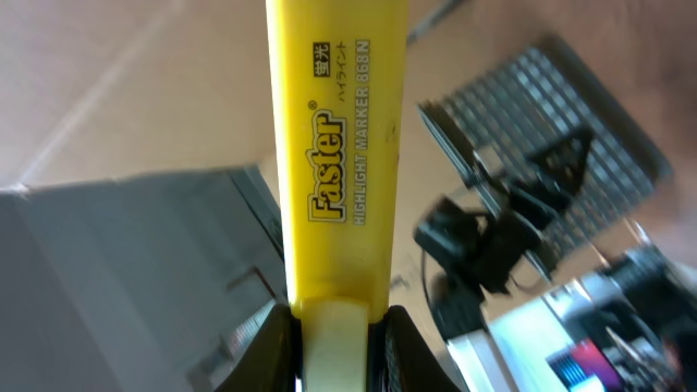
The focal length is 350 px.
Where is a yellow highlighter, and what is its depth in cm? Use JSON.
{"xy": [338, 38], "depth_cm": 6.1}
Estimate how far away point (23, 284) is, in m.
1.879
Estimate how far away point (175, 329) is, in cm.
241.9
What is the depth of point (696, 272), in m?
0.734
